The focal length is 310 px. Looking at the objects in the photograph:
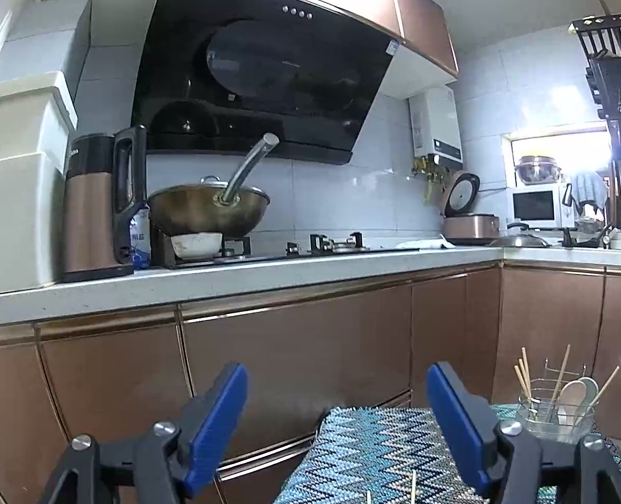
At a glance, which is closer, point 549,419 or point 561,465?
point 561,465

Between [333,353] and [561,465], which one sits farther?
[333,353]

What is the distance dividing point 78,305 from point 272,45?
843mm

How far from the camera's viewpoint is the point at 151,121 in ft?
2.716

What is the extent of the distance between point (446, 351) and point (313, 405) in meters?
0.505

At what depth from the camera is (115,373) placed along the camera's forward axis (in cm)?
40.0

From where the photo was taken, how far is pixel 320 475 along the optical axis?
1.351 ft

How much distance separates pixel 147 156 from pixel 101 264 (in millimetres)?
653

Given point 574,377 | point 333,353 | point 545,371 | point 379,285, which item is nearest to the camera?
point 333,353

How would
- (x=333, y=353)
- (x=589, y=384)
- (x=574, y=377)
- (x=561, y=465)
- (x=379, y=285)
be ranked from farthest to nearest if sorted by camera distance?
(x=574, y=377) > (x=379, y=285) > (x=333, y=353) > (x=589, y=384) > (x=561, y=465)

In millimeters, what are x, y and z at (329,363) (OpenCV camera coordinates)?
(38, 236, 628)

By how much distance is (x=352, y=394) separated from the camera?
0.661 metres

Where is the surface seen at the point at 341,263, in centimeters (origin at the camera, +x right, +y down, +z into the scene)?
(6.4, 2.4, 63.7)

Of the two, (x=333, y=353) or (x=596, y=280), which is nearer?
(x=333, y=353)

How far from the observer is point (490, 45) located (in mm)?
1459

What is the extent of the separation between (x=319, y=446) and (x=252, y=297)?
305 millimetres

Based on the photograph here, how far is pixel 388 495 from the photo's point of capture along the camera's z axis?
0.346 meters

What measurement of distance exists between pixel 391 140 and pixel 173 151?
3.578ft

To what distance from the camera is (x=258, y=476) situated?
519 millimetres

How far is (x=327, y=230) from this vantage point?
4.328ft

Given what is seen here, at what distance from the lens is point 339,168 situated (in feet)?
4.466

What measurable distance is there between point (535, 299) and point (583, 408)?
789 millimetres

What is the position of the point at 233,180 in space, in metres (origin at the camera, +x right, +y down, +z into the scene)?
(-0.155, -0.145, 0.598)
